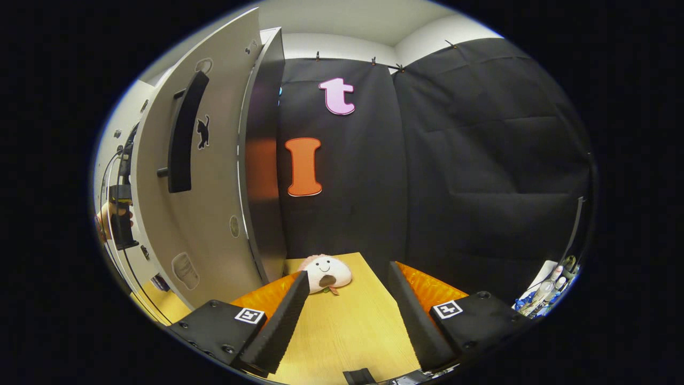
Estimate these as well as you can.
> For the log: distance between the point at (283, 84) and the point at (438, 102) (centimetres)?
~88.1 centimetres
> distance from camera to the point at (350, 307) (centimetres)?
~45.0 centimetres
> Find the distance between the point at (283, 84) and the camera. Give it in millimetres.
~723 millimetres
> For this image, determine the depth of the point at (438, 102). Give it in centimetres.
~70.3 centimetres
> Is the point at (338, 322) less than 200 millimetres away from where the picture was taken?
nope
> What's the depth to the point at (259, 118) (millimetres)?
~380 millimetres
